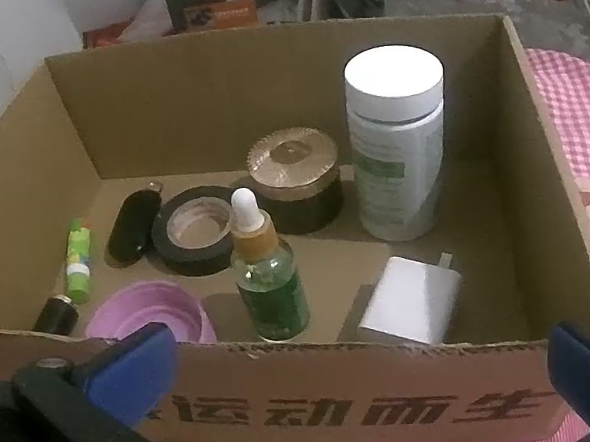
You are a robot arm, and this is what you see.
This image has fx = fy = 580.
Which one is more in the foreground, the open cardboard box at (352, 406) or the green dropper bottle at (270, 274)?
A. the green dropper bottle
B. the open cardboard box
B. the open cardboard box
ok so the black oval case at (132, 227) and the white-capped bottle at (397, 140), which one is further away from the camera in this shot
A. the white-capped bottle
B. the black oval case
B. the black oval case
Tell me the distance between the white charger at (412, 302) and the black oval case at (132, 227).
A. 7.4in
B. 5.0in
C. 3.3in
A. 7.4in
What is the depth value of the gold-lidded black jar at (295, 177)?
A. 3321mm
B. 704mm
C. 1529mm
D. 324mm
D. 324mm
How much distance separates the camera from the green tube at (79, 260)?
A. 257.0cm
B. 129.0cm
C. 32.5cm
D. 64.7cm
C. 32.5cm
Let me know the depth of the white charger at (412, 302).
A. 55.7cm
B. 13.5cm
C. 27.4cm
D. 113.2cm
C. 27.4cm
